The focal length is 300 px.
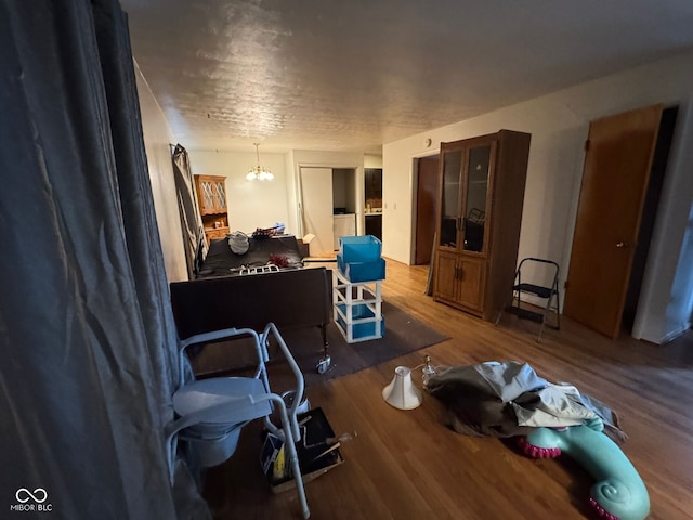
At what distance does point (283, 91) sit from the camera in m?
2.65

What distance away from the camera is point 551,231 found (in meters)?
3.11

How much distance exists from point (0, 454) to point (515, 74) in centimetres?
340

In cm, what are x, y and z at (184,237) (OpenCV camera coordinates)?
(-182, -25, 333)

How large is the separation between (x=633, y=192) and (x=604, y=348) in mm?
1283

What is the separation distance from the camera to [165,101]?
2.90 m

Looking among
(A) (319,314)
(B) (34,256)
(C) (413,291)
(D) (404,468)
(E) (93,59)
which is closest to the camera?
(B) (34,256)

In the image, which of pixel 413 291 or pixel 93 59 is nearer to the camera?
pixel 93 59

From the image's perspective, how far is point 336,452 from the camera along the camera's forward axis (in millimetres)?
1517

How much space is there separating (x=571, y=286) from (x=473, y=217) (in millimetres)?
1164

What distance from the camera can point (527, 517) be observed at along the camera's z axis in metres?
1.23

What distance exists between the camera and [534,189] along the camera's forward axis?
323 cm

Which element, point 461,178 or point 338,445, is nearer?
point 338,445

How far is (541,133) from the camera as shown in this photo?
3.06 metres

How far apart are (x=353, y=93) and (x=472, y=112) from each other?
1627mm

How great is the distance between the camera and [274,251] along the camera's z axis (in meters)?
4.17

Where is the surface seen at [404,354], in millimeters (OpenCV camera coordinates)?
(483, 790, 2469)

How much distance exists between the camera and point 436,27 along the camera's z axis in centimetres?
166

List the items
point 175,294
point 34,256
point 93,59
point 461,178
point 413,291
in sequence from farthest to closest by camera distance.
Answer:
point 413,291 > point 461,178 > point 175,294 > point 93,59 > point 34,256

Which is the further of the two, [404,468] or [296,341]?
[296,341]

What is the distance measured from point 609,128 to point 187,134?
5.14 meters

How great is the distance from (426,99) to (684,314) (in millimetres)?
3067

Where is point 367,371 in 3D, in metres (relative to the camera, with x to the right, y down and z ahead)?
(0.16, 0.85, 2.26)
